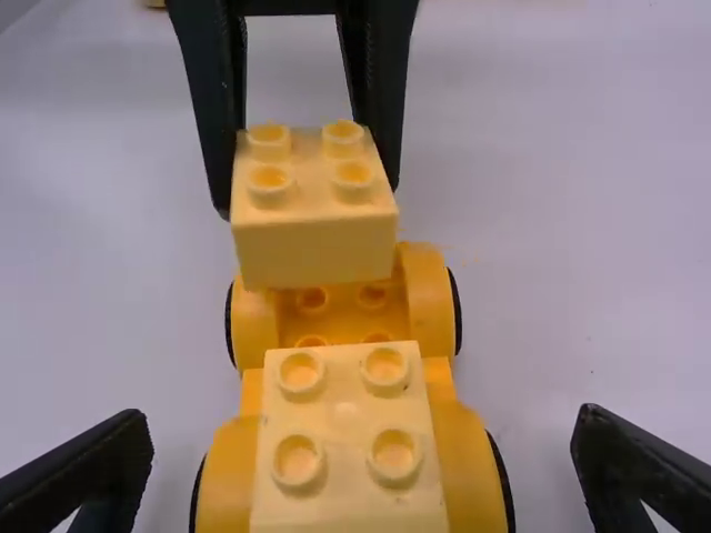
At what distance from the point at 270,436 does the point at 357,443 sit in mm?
15

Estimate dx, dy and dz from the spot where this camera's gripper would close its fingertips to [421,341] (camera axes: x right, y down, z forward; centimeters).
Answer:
(1.5, -1.8, 1.3)

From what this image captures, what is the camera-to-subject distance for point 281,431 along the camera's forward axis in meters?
0.076

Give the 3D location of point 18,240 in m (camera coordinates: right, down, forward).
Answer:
(-0.138, -0.013, 0.175)

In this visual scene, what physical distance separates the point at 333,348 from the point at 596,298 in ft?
0.332

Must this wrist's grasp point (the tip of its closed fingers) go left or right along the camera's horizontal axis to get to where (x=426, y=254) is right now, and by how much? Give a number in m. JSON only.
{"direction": "right", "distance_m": 0.018}

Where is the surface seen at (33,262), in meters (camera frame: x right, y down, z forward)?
(-0.125, -0.004, 0.167)

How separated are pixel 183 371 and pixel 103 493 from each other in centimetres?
5.2

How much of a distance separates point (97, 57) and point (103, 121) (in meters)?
0.095

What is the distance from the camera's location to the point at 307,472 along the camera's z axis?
72 millimetres

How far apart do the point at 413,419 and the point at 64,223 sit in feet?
0.571

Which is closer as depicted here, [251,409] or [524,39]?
[251,409]

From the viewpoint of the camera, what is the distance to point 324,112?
232mm

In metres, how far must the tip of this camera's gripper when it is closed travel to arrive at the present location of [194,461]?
0.050

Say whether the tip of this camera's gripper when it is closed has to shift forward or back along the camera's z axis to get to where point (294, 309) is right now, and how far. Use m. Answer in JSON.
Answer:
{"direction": "forward", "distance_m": 0.021}

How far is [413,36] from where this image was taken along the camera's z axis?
11.63 inches

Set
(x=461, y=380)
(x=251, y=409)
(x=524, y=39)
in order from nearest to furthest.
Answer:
(x=251, y=409) → (x=461, y=380) → (x=524, y=39)

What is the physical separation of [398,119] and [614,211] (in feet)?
0.385

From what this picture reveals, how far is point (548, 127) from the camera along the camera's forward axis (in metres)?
0.214

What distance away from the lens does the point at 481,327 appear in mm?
139

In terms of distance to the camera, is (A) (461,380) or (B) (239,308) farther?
(A) (461,380)

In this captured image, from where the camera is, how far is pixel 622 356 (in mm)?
130

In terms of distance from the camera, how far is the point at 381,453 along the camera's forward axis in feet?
0.246

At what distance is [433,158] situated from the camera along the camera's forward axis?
0.658ft

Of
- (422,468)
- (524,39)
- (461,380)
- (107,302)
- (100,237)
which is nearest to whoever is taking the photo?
(422,468)

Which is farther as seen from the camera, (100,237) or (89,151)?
(89,151)

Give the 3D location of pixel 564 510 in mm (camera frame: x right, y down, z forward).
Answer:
(50, 57, 103)
